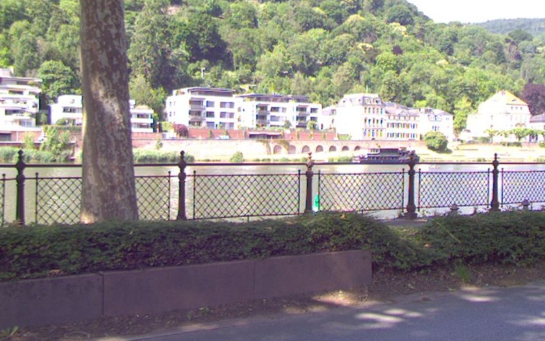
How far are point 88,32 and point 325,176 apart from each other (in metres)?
5.78

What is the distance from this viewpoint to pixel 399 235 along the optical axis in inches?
289

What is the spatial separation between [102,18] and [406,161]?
7393 millimetres

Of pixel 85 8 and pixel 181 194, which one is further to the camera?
pixel 181 194

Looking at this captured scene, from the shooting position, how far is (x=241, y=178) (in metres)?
11.0

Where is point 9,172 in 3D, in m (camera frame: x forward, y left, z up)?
(8.93, 3.74, -0.02)

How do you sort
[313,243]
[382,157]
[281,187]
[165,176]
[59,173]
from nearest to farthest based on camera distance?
[313,243] < [59,173] < [165,176] < [281,187] < [382,157]

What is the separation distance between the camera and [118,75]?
7.47 meters

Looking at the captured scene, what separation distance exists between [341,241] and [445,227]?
1637 millimetres

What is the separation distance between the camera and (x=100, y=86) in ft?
24.0

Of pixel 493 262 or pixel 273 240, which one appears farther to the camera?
pixel 493 262

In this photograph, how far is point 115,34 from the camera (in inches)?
293

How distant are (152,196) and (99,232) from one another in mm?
4514

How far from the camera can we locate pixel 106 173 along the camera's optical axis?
7.40 m

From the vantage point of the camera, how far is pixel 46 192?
9.30m

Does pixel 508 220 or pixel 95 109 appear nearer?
pixel 95 109

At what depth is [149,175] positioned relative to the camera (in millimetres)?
10007

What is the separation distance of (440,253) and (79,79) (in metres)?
4.72

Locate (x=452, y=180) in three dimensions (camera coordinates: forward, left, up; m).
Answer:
(13.65, -3.86, -0.21)

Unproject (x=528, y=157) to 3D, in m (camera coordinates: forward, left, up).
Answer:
(14.78, -5.93, 0.29)

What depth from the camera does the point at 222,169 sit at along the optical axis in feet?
35.0

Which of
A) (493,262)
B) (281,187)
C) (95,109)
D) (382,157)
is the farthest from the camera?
(382,157)

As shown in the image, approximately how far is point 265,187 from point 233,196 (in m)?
0.73
